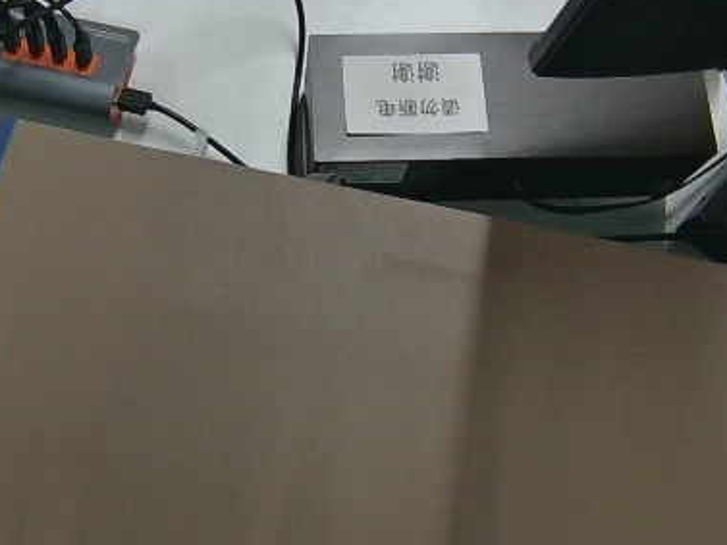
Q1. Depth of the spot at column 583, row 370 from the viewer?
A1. 43.5 centimeters

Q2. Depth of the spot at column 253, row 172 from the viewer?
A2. 44.5 centimeters

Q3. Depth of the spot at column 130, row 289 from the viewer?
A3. 42.3 centimeters

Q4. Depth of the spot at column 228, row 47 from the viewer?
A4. 57.8 centimeters

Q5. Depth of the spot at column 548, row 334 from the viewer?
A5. 43.8 centimeters

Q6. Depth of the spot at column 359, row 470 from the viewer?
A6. 41.1 centimeters

